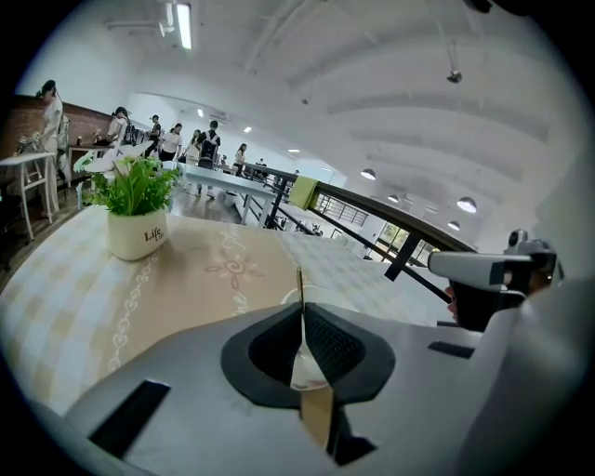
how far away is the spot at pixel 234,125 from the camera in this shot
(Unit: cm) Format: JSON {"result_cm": 274.8}
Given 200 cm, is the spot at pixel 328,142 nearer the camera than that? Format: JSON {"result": false}
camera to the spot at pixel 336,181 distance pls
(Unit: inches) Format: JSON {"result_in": 135.6}
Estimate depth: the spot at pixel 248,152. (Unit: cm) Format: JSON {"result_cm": 310.8}
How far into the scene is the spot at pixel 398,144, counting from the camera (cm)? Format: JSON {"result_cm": 224.3}
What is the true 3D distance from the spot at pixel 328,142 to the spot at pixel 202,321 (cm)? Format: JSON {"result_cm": 381.2}
